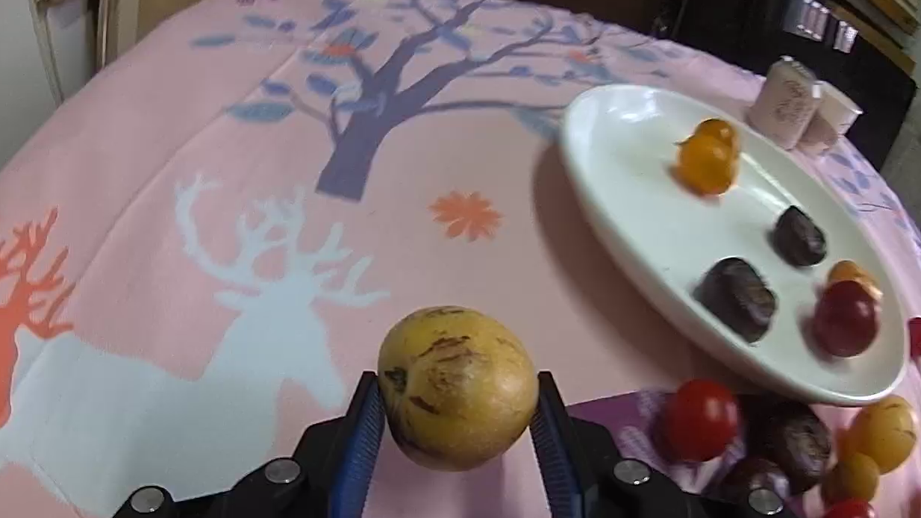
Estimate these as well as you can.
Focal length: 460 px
To drag the white oval plate at pixel <619, 131> toward the centre of the photo, which way should it be pulled, right or left? Answer: Left
Is there more horizontal room between the white oval plate at pixel <619, 131> and the left edge of the photo than between it and the right edge? Answer: Yes
